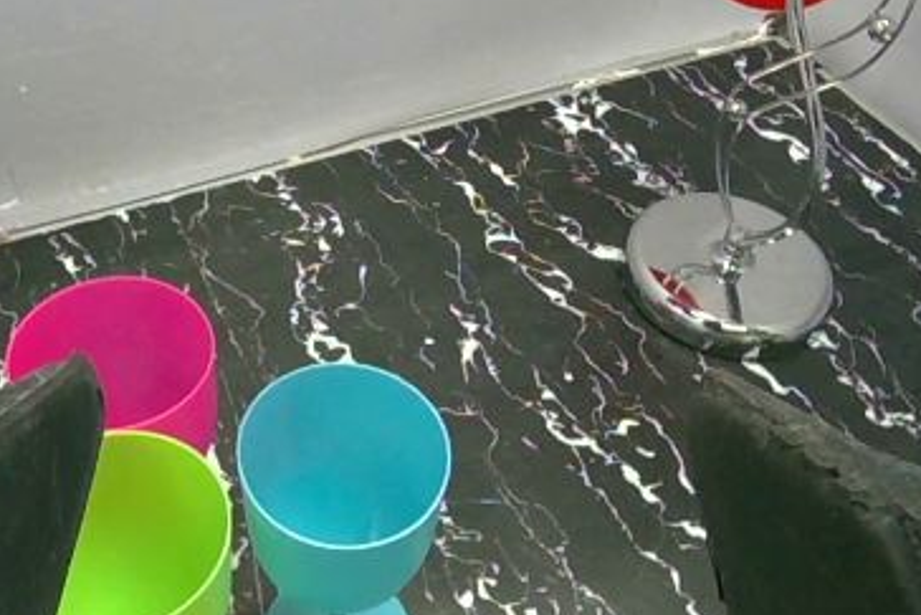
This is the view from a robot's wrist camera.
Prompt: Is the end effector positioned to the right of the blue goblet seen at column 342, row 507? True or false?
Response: True.

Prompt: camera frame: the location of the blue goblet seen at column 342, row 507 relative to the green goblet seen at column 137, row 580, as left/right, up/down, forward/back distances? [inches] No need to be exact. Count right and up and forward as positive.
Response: 3, 1, 2

